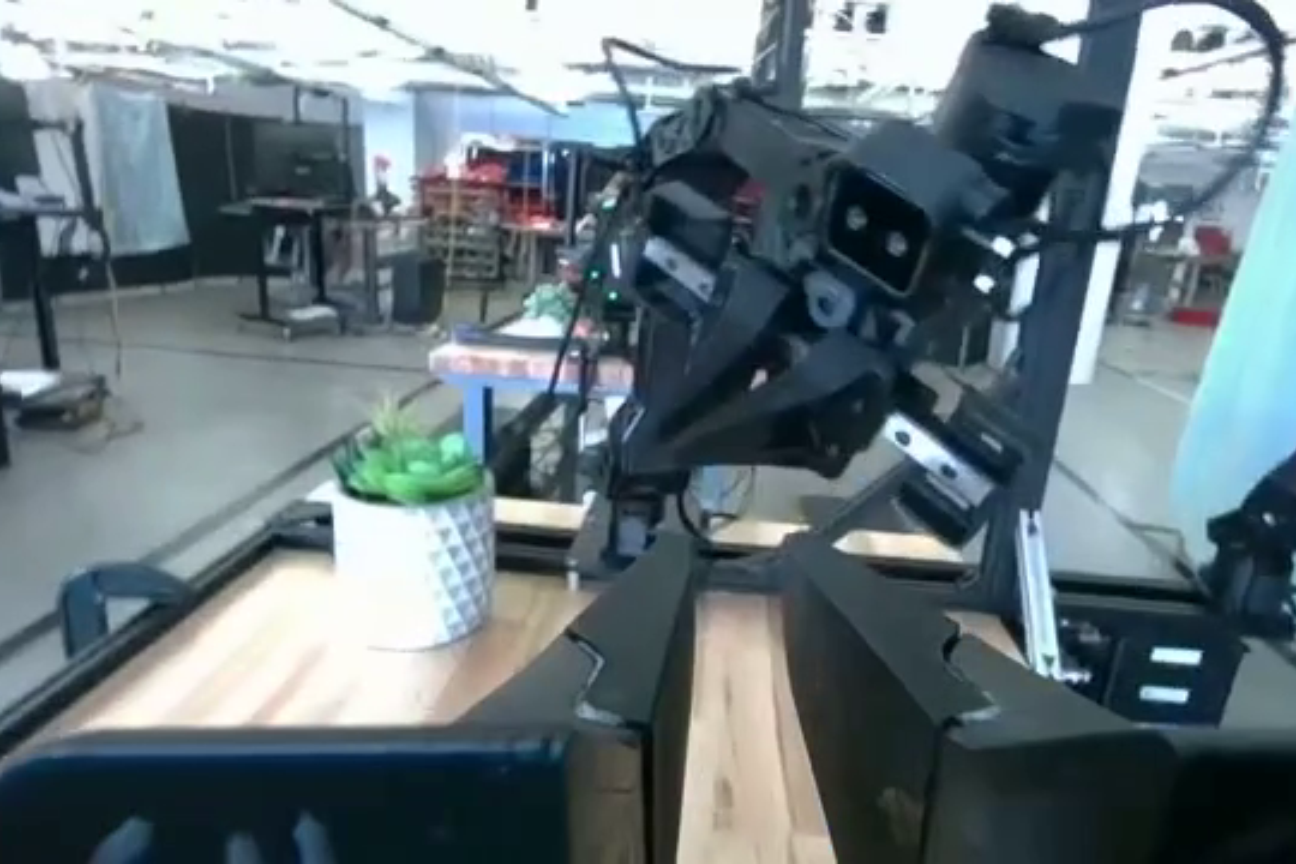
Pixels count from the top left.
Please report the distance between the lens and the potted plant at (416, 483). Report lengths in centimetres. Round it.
approximately 60 cm
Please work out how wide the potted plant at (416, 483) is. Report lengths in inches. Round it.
approximately 5 in
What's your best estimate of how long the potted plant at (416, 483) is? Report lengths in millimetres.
approximately 193 mm
